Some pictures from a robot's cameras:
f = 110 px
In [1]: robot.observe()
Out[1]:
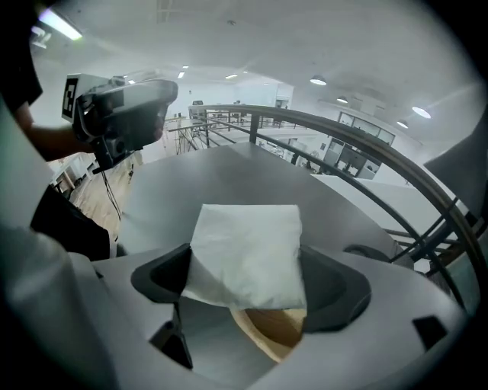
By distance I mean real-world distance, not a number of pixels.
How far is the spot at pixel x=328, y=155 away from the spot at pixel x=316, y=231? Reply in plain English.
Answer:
It's about 8.789 metres.
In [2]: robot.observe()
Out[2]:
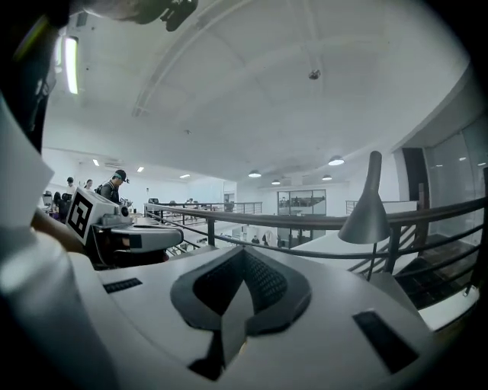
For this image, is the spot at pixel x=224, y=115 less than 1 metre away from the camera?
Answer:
nope
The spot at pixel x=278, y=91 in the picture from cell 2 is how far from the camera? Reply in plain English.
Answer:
That's 2.187 metres.
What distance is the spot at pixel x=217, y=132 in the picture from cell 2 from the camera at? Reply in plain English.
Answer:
The depth is 3.707 metres.
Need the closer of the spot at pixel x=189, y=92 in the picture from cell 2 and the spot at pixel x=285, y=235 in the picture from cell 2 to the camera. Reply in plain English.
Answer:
The spot at pixel x=189, y=92 in the picture from cell 2 sits closer.
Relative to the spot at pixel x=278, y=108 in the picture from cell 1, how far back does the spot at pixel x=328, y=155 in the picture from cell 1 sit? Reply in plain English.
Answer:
Depth difference is 5.952 metres.
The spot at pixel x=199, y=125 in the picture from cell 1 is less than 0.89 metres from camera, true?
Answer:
nope
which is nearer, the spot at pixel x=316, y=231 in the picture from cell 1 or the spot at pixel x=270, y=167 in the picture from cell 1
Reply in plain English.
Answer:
The spot at pixel x=316, y=231 in the picture from cell 1 sits closer.
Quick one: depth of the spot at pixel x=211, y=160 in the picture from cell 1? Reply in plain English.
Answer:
Close to 0.610 metres.
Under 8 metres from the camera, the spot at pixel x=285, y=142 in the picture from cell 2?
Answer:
yep
